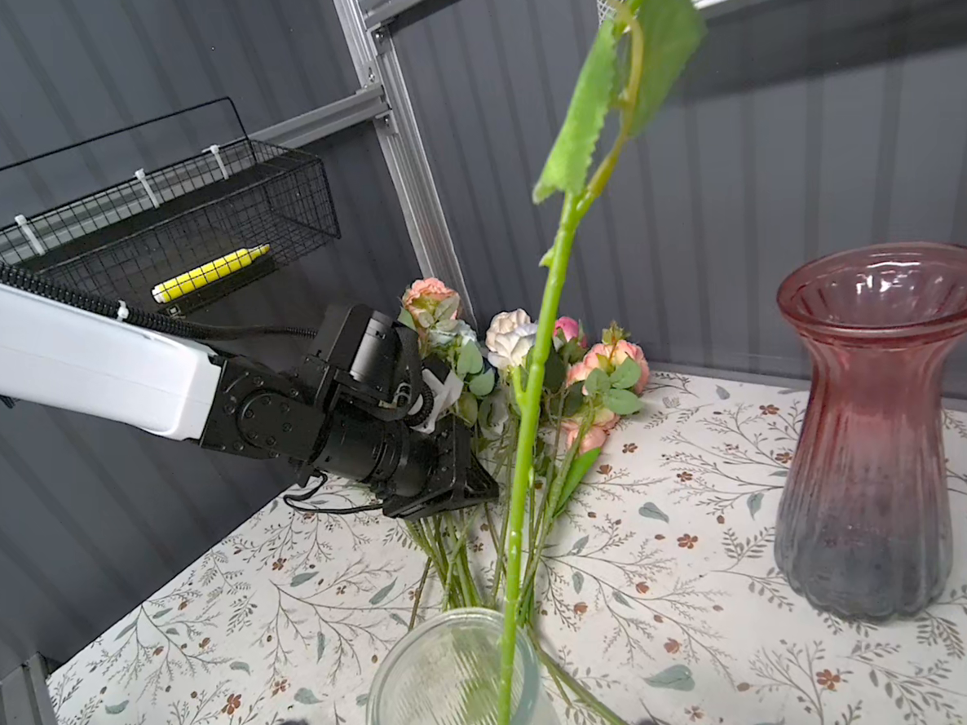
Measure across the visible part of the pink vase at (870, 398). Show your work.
Actual size ≈ 22.3 cm
Opposite edges: (826, 612), (902, 243)
Apparent size = sqrt((902 - 826)^2 + (612 - 243)^2) = 377 px
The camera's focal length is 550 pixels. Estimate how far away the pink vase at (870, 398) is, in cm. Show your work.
Distance from the camera = focal length * actual size / apparent size = 550 * 22.3 / 377 = 32.5 cm
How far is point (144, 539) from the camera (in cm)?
70.6
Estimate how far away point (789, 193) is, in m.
0.535
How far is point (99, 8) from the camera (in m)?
0.574
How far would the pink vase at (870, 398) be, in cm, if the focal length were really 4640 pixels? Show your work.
Distance from the camera = focal length * actual size / apparent size = 4640 * 22.3 / 377 = 274.5 cm
